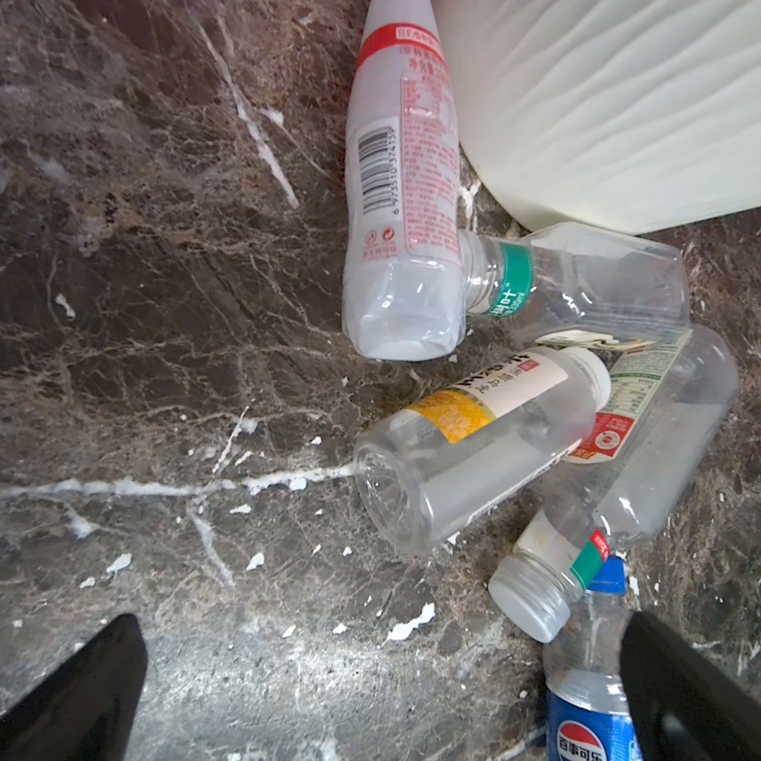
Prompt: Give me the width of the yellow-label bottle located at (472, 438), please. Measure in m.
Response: 0.05 m

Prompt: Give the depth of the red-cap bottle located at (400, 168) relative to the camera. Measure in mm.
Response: 206 mm

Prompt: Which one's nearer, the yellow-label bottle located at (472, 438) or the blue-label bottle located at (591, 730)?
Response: The yellow-label bottle

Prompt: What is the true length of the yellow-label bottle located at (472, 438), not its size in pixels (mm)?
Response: 149 mm

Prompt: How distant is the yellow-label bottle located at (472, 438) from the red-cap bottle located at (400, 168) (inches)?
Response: 4 in

